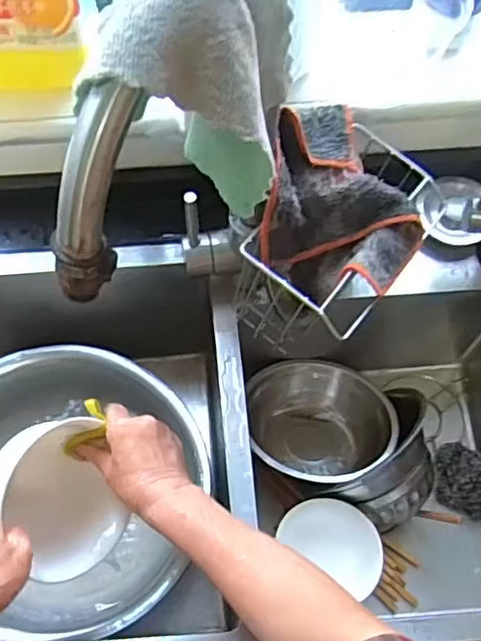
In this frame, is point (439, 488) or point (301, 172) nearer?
point (301, 172)

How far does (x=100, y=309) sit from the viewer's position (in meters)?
0.847

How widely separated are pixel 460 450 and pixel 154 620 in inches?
16.15

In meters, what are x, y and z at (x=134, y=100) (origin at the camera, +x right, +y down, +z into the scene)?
(-0.052, -0.099, 0.320)

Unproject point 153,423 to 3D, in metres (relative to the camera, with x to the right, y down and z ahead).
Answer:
(-0.078, 0.094, 0.532)

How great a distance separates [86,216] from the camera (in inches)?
13.17

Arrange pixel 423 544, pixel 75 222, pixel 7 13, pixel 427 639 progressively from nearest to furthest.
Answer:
pixel 75 222 < pixel 427 639 < pixel 7 13 < pixel 423 544

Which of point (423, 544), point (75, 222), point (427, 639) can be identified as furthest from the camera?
point (423, 544)

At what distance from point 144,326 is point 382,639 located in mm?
575

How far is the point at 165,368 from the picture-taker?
823 millimetres

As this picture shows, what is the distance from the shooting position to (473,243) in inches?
26.49

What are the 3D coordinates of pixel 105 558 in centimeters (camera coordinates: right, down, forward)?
(-13.3, 23.3, 55.7)

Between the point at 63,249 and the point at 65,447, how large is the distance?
274mm

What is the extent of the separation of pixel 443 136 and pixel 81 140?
526 millimetres

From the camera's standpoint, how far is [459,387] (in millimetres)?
803

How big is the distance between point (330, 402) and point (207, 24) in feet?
1.601

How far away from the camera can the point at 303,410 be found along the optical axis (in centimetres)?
74.4

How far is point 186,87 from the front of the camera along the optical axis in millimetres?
322

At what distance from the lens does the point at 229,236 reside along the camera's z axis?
2.001 feet

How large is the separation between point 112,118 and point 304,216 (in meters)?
0.266

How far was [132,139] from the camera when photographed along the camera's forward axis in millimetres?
642

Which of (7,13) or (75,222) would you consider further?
(7,13)
